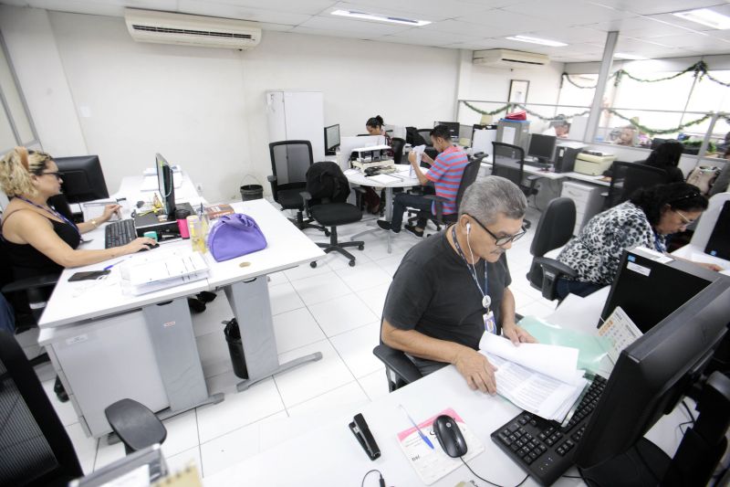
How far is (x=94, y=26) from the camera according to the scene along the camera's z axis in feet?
13.5

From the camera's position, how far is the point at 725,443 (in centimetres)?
75

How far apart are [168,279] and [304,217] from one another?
3.23 meters

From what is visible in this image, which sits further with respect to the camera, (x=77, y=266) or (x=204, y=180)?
(x=204, y=180)

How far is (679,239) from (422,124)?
4.80 m

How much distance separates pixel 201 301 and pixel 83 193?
119cm

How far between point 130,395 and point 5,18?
4.48m

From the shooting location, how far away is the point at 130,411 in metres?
1.02

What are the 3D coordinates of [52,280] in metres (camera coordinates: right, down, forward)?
(-1.70, 0.20, 1.88)

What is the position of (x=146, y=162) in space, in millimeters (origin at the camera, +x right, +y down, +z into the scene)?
(-3054, -1135, 4824)

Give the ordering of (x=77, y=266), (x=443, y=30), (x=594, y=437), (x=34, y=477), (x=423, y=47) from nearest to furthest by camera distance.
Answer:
1. (x=594, y=437)
2. (x=34, y=477)
3. (x=77, y=266)
4. (x=443, y=30)
5. (x=423, y=47)

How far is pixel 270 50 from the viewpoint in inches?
204

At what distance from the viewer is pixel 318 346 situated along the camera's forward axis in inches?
97.5

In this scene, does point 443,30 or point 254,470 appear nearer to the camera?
point 254,470

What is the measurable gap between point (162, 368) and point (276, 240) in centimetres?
95

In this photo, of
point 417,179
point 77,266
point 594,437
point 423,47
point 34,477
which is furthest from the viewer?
point 423,47

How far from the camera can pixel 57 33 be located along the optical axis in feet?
13.0

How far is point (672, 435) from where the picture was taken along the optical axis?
1.07 m

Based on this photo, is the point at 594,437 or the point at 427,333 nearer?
the point at 594,437

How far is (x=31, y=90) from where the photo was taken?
3.89 metres

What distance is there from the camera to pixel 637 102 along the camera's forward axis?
30.1 feet

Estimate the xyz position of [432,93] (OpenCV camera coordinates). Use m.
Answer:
(1.37, -3.02, 6.97)

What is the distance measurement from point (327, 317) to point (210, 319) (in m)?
0.93
